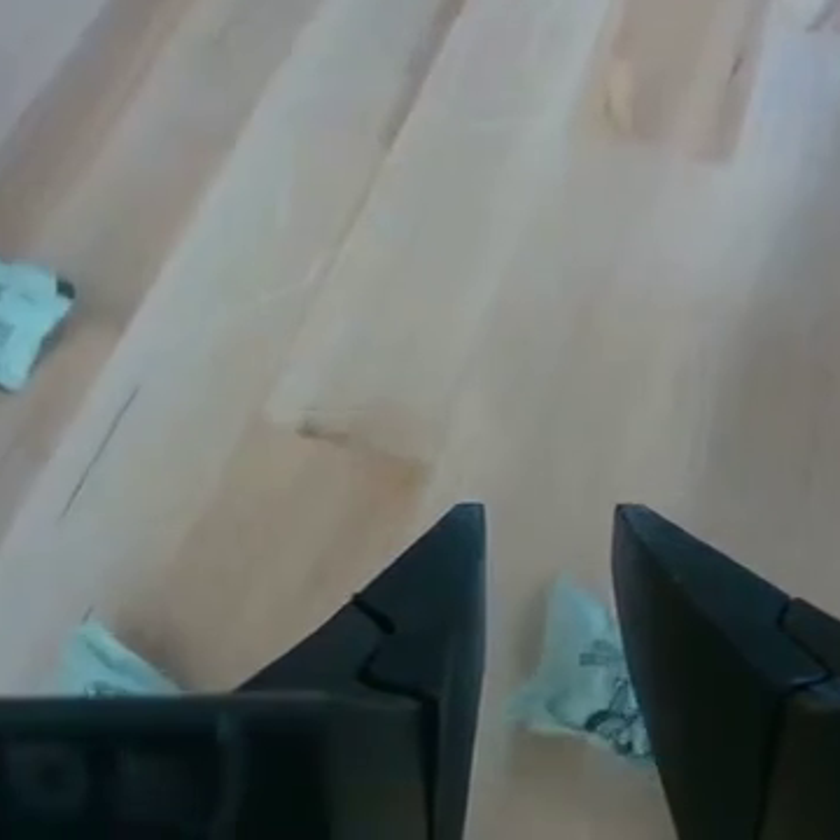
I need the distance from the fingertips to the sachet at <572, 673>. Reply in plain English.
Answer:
Roughly 3.3 cm.
